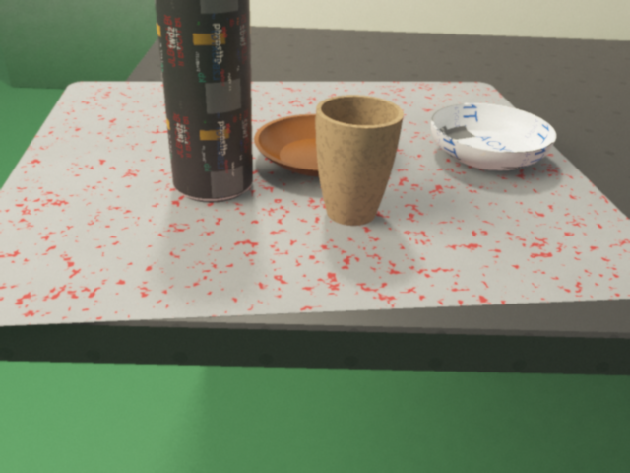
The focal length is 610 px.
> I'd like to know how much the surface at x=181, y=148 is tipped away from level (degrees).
90
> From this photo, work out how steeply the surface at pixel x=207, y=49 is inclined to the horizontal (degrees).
90
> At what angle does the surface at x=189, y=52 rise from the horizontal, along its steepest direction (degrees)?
90
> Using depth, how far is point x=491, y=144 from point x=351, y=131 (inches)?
7.2
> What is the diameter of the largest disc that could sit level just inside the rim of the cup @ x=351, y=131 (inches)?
1.8
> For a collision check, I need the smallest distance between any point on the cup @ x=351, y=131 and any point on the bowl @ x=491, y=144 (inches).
3.0
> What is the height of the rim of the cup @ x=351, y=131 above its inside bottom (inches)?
2.4
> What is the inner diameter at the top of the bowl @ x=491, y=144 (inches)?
3.5
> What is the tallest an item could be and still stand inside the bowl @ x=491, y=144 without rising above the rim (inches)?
0.7
